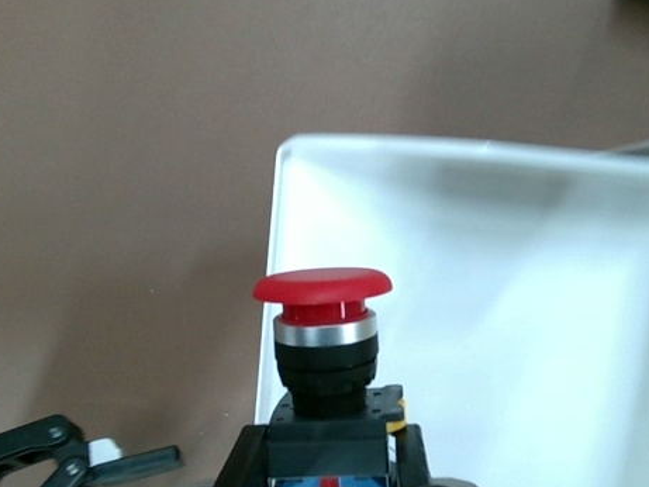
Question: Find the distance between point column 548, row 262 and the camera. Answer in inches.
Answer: 12.7 in

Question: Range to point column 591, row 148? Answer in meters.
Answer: 0.376 m

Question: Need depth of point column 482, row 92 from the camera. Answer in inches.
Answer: 14.9 in

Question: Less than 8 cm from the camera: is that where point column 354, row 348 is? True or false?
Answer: false

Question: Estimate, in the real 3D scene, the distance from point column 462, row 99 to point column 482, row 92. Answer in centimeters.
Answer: 1.5 cm

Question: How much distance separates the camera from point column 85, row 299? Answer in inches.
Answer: 16.5 in

